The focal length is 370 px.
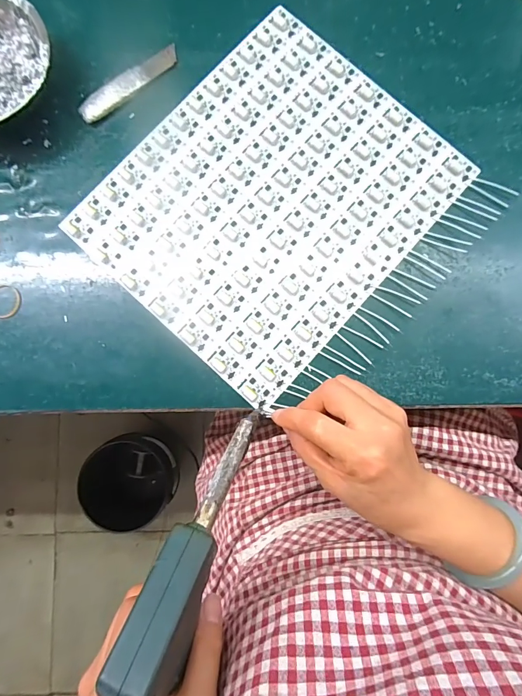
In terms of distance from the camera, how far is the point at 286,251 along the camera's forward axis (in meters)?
0.319

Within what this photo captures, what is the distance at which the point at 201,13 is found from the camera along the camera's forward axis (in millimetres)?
346

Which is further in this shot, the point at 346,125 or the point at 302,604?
the point at 346,125

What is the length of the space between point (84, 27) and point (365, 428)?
0.442 meters

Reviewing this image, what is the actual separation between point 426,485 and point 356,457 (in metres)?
0.074

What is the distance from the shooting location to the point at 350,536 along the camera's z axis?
299mm

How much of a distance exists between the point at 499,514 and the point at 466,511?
0.030m

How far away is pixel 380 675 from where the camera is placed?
18.5 centimetres

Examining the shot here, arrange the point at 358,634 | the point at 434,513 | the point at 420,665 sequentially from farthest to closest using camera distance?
the point at 434,513 → the point at 358,634 → the point at 420,665

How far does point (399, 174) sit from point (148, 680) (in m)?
0.389

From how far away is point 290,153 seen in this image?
329 millimetres

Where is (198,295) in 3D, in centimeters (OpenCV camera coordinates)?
(-5.4, -4.5, 31.5)

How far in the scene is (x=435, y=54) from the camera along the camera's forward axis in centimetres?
34.7

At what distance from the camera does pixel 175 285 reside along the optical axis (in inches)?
12.44

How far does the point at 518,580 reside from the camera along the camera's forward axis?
26.1 cm

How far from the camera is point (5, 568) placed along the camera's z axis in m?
1.022

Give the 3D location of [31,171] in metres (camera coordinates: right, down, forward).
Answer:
(-0.207, -0.160, 0.330)

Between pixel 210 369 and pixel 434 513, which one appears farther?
pixel 210 369

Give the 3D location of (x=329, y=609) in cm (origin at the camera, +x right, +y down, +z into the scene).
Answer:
(4.1, 15.5, 21.6)

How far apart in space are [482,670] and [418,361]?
0.655 ft

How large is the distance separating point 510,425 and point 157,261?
415 millimetres

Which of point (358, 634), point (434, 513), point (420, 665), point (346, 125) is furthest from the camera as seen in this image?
point (346, 125)

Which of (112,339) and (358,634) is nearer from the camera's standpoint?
(358,634)
